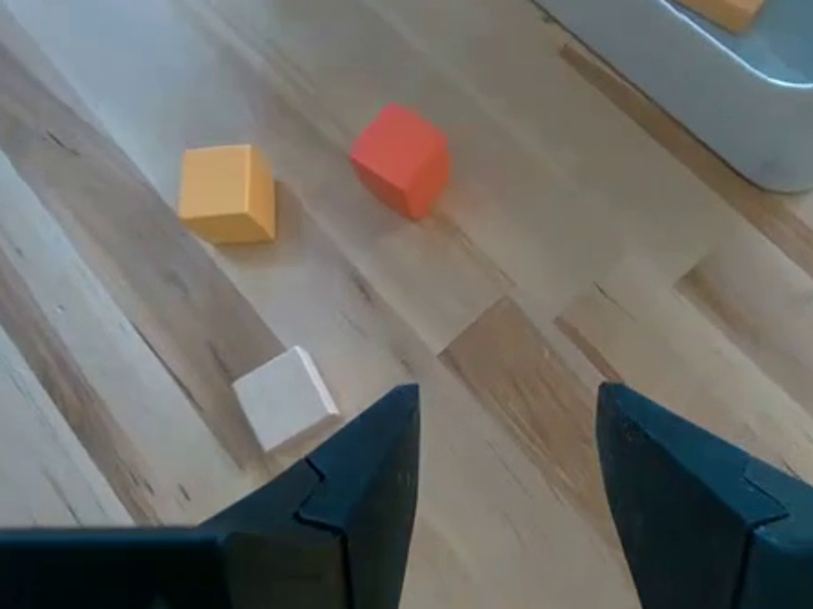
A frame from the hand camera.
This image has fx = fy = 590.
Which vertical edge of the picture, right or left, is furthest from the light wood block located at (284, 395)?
Right

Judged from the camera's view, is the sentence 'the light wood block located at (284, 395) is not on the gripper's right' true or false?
True

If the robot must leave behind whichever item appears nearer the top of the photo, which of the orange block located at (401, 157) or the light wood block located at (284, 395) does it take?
The light wood block

